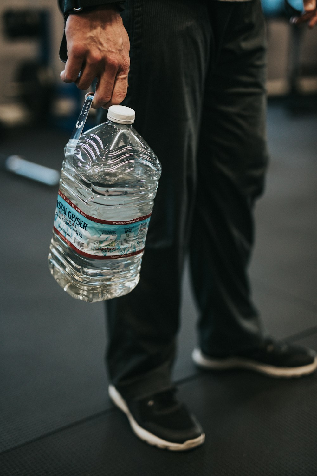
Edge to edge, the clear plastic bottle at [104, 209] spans 14.8 centimetres.
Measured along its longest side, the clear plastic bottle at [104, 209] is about 31.9 centimetres.
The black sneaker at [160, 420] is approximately 10.4 centimetres in width.
